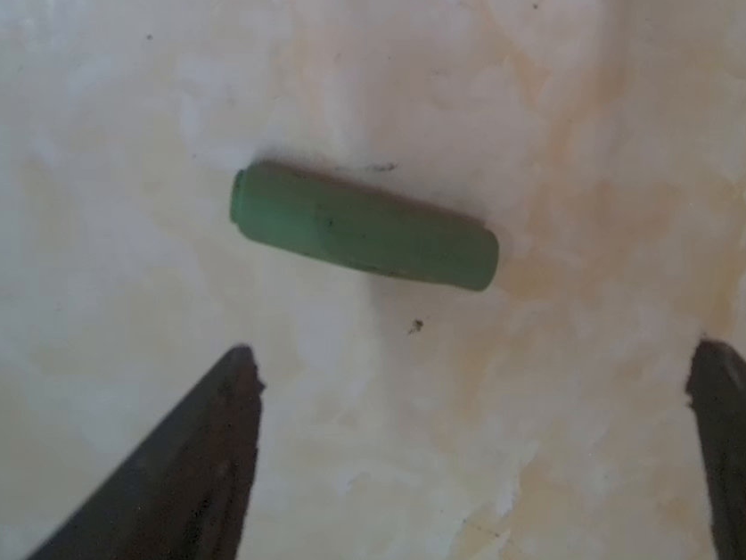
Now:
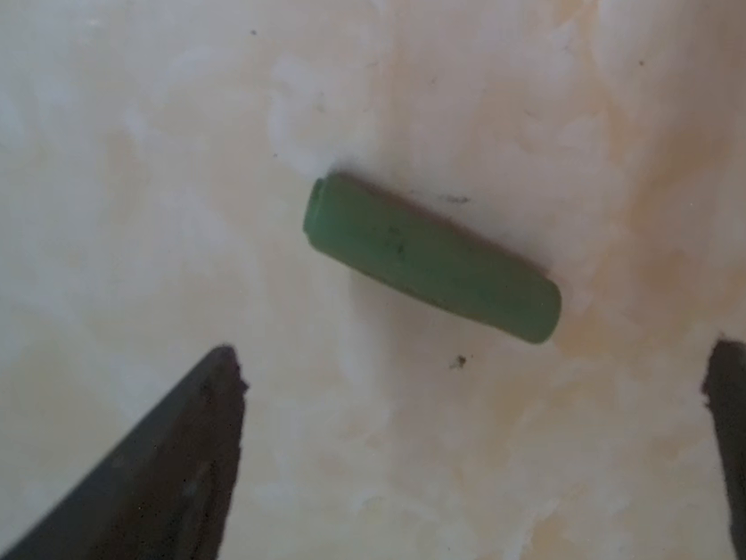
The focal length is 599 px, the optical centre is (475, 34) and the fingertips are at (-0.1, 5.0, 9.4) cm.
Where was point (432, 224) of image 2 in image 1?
[363, 195]
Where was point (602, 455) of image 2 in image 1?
[570, 389]
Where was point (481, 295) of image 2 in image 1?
[422, 256]
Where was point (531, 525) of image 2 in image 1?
[517, 471]
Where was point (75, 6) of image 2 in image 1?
out of view
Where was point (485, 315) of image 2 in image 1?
[431, 274]
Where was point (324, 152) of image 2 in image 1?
[243, 143]
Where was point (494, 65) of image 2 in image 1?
[394, 31]
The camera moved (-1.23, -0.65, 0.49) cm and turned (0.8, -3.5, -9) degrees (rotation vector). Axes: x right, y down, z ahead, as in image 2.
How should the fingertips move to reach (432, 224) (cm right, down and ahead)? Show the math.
Same point in image 1: (363, 195)
Lens distortion: small
With the camera's turn undone = (363, 195) rotated by (-0.8, 3.5, 9) degrees = (376, 186)
Disparity in x = 376 − 432 = -56 px
Pixels from centre = 376 − 475 = -99 px
Depth = (focal length × move right − pixels from centre × move ahead) / disparity = (599 × (-1.23) − (-99) × 0.49) / (-56) = (-736.77 − (-48.51)) / (-56) = -688.26 / (-56) = 12.3 cm
Right of the camera ≈ -0.9 cm
Down from the camera ≈ 3.7 cm
From the fingertips = (right, down, depth) − fingertips = (-0.9, 3.7, 12.3) − (-0.1, 5.0, 9.4) = (-0.8, -1.3, 2.9) cm
Between the fingers? no
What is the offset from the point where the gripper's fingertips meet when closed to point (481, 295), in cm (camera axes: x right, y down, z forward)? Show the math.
Same point in image 1: (422, 256)
Lens distortion: small
With the camera's turn undone = (422, 256) rotated by (-0.8, 3.5, 9) degrees = (424, 256)
Disparity in x = 424 − 481 = -57 px
Pixels from centre = 424 − 475 = -51 px
Depth = (focal length × move right − pixels from centre × move ahead) / disparity = (599 × (-1.23) − (-51) × 0.49) / (-57) = (-736.77 − (-24.99)) / (-57) = -711.78 / (-57) = 12.5 cm
Right of the camera ≈ 0.1 cm
Down from the camera ≈ 5.1 cm
From the fingertips = (right, down, depth) − fingertips = (0.1, 5.1, 12.5) − (-0.1, 5.0, 9.4) = (0.2, 0.1, 3.1) cm
Between the fingers? no
